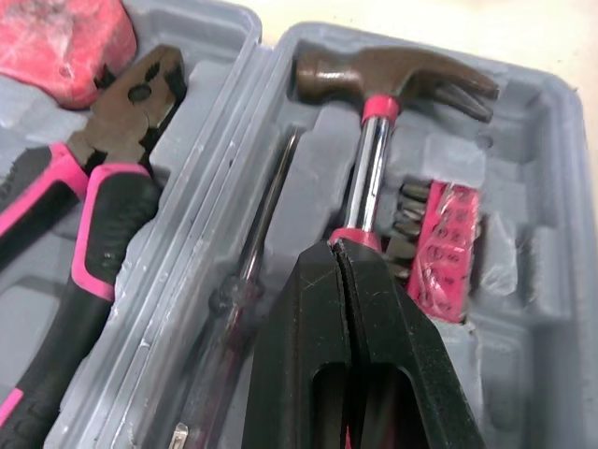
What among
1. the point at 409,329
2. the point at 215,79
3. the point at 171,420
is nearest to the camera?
the point at 409,329

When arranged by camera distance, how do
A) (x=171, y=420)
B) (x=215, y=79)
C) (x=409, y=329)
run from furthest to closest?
(x=215, y=79) → (x=171, y=420) → (x=409, y=329)

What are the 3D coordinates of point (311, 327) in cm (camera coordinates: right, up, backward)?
(0.2, -1.7, -6.2)

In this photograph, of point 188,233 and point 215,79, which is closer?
point 188,233

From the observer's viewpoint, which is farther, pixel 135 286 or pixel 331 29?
pixel 331 29

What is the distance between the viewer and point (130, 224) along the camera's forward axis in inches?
4.30

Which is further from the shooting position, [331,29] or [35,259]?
[331,29]

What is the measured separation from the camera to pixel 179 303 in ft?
0.325

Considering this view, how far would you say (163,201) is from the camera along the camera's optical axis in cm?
11.4

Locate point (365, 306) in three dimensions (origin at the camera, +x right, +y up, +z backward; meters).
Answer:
(0.012, -0.015, -0.066)

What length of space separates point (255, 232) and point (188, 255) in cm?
2.1

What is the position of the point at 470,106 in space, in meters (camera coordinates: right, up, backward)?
(0.062, 0.043, -0.132)

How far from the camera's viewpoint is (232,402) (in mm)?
95

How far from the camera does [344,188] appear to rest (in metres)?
0.123

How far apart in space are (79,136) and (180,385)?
0.089 m

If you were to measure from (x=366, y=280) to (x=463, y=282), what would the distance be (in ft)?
0.156

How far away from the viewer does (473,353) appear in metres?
0.097

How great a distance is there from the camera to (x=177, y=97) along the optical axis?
0.135m

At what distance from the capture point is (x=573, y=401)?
0.092 metres

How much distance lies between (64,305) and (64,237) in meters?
0.028

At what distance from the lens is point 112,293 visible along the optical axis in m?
0.102

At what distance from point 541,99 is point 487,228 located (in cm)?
6.7

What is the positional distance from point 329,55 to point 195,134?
63mm
